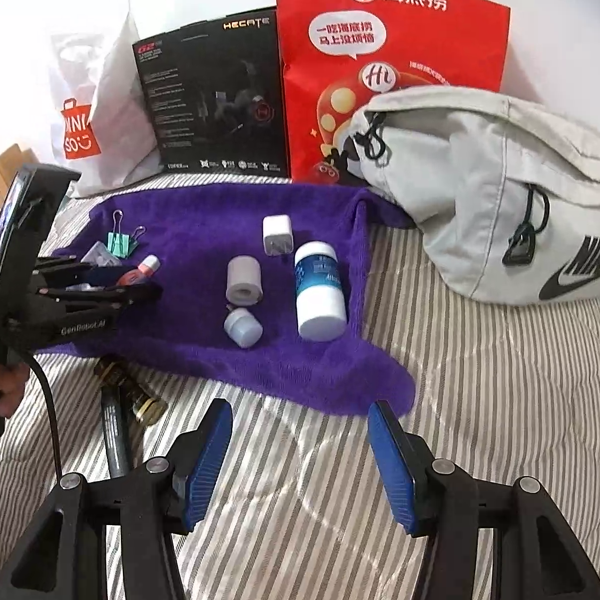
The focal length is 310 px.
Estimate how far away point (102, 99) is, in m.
0.26
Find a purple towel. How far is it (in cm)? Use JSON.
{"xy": [198, 227], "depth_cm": 32.3}
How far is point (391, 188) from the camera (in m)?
0.23
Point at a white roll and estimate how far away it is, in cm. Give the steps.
Position in the image: (243, 293)
Opposite edges: (227, 281), (261, 281)
Apparent size = 261 - 227 = 34 px
Real size: about 2.7 cm
Depth = focal length * real size / apparent size = 310 * 2.7 / 34 = 24.6 cm
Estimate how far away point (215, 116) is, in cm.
32.0
